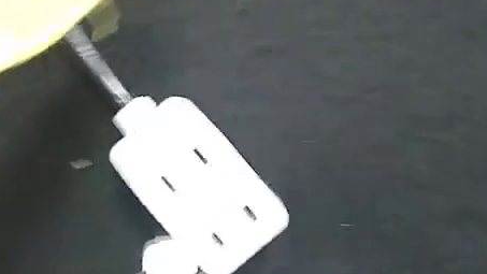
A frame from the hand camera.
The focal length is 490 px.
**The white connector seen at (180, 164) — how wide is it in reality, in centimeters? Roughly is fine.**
3

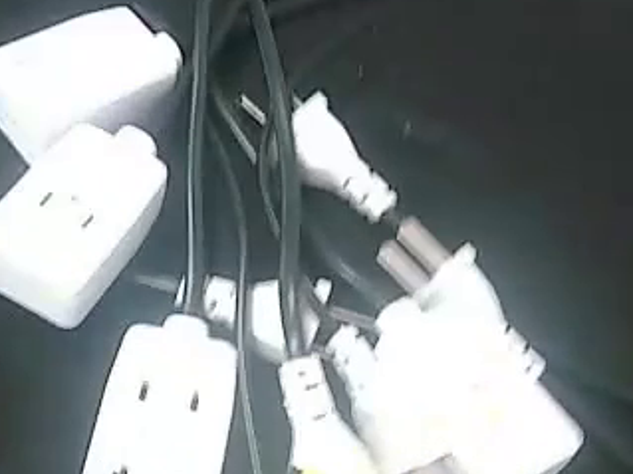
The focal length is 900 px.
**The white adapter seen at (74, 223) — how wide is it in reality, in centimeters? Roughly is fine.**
3

